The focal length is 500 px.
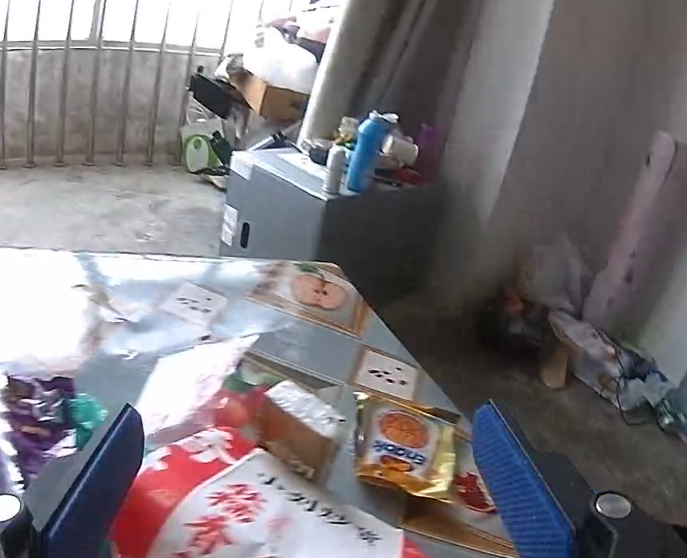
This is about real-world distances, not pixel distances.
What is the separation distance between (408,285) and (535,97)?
0.723m

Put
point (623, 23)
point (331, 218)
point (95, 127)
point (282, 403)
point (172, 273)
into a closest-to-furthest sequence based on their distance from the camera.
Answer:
1. point (282, 403)
2. point (172, 273)
3. point (331, 218)
4. point (623, 23)
5. point (95, 127)

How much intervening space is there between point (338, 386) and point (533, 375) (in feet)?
3.665

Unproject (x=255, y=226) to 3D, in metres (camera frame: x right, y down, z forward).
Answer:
(-0.226, -0.135, 1.257)

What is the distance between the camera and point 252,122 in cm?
180.3

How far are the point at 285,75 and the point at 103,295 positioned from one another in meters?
1.279

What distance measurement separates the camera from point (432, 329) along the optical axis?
1484mm

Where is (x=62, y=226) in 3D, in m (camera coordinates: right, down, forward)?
(-0.984, -0.186, 1.528)

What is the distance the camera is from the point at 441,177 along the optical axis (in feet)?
5.091

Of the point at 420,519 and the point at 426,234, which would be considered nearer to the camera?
the point at 420,519

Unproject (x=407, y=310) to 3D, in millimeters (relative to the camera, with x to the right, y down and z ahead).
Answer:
(203, 98, 1558)

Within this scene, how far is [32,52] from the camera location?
5.534ft

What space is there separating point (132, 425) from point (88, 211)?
184.3cm

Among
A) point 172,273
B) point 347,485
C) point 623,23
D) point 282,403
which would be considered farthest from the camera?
point 623,23

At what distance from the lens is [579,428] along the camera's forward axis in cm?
120.4

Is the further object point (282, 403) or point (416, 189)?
point (416, 189)

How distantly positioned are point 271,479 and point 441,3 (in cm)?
155.8

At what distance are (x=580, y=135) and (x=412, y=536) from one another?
5.070ft

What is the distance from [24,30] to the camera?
1.615 m

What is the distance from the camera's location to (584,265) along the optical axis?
1.603 meters

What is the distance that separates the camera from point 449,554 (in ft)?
1.005

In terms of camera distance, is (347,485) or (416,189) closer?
(347,485)

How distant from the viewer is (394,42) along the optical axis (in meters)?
1.400
